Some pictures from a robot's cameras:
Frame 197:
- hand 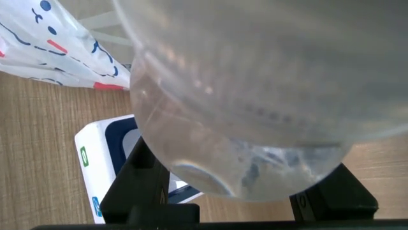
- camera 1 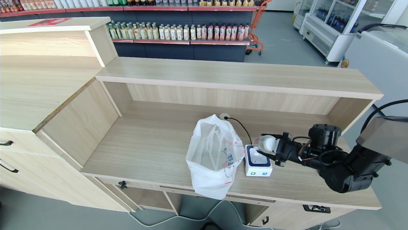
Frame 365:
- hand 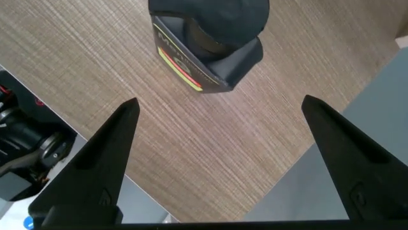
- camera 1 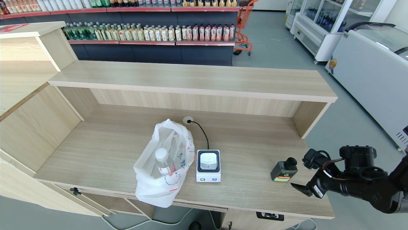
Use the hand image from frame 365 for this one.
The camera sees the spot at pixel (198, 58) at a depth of 4.4 in.
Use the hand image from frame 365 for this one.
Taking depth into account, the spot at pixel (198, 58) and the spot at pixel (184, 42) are 0.4 in apart.
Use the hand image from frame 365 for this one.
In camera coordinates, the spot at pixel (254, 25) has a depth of 3.1 in.
